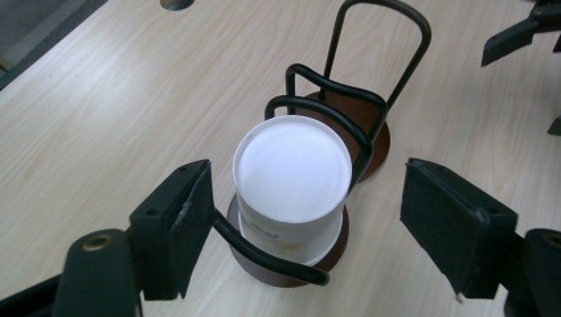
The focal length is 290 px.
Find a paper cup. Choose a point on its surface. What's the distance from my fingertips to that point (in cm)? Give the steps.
Where the fingertips would meet: at (305, 177), depth: about 11.4 cm
Paper cup: at (293, 167), depth: about 13.9 cm
Ahead = object depth - fingertip depth = 13.9 - 11.4 = 2.5 cm
Right of the fingertips: about -0.4 cm
Down from the fingertips: about -0.3 cm
Total distance = sqrt(ahead^2 + right^2 + down^2) = sqrt(2.5^2 + (-0.4)^2 + (-0.3)^2) = 2.5 cm
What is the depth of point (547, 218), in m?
0.26
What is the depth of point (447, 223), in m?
0.08
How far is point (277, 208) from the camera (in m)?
0.13
